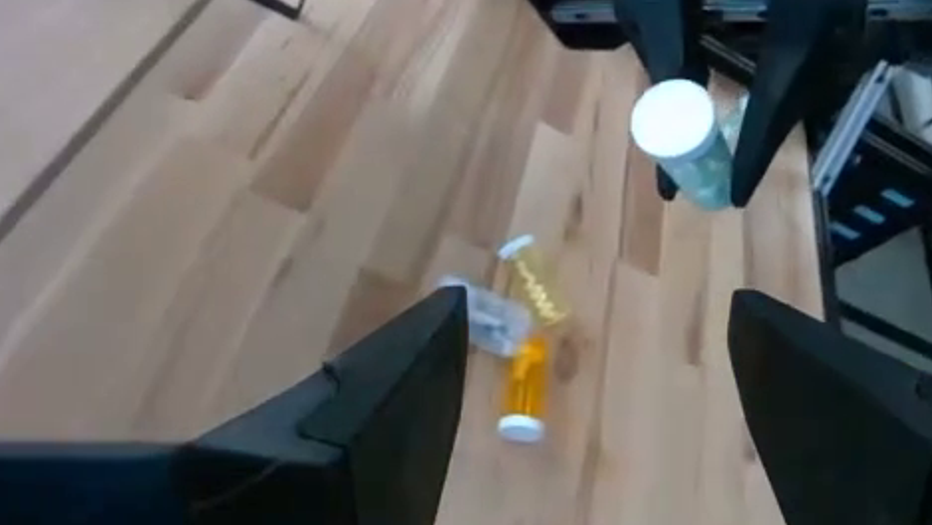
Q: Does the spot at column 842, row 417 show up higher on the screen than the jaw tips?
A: No.
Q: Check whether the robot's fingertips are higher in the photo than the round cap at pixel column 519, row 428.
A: Yes.
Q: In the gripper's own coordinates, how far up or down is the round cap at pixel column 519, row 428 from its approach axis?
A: It's 0.20 meters down in the gripper's frame.
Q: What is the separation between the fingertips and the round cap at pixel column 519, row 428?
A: Around 0.30 meters, I'd say.
